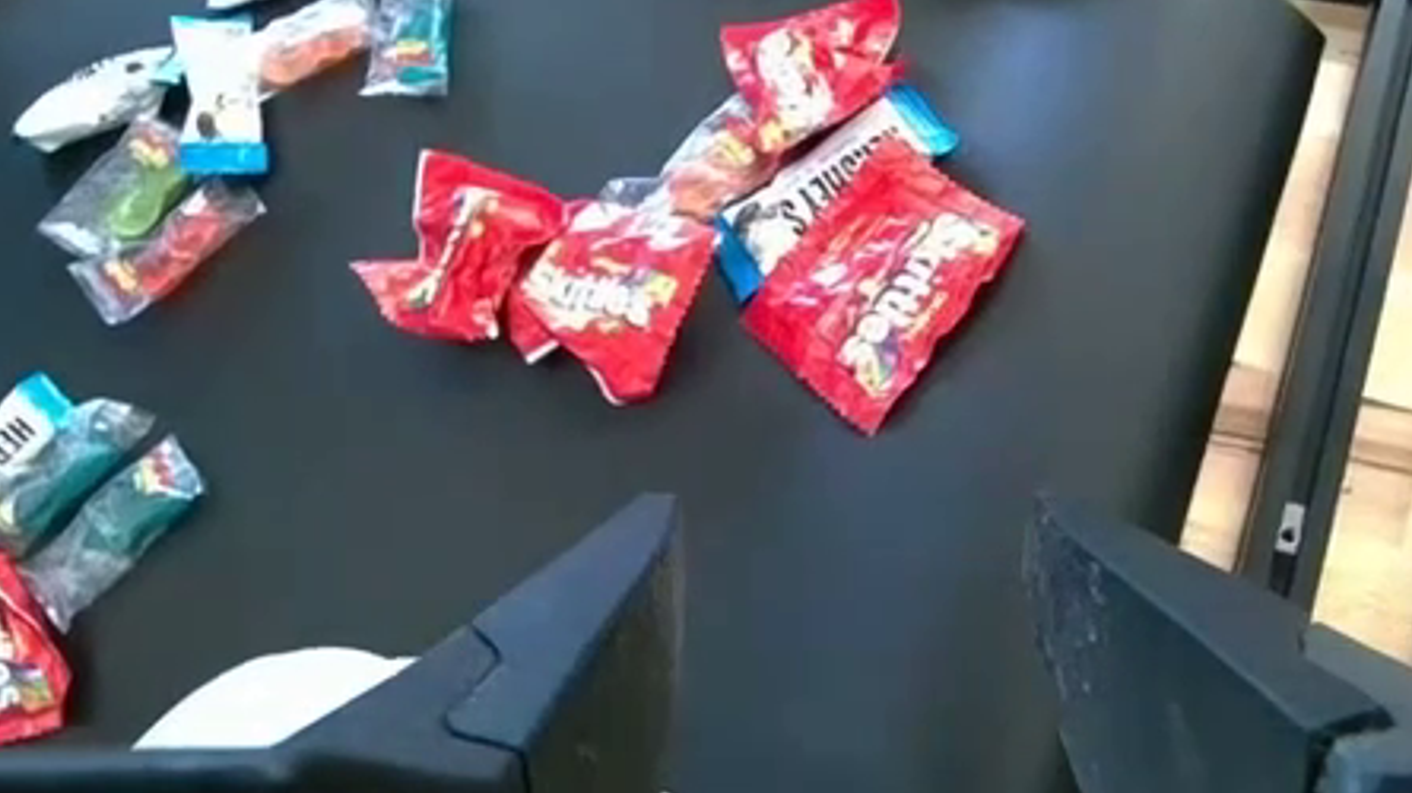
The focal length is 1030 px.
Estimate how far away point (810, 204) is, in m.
0.358
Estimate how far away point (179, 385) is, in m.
0.405
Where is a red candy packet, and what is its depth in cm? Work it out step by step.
Location: (867, 293)
Endpoints: (803, 378), (953, 181)
Size in the image = sqrt((953 - 803)**2 + (378 - 181)**2) = 248 px
True size ~ 8.2 cm
Depth = focal length * true size / size in the image = 1030 * 8.2 / 248 = 34.1 cm
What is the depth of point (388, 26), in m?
0.440
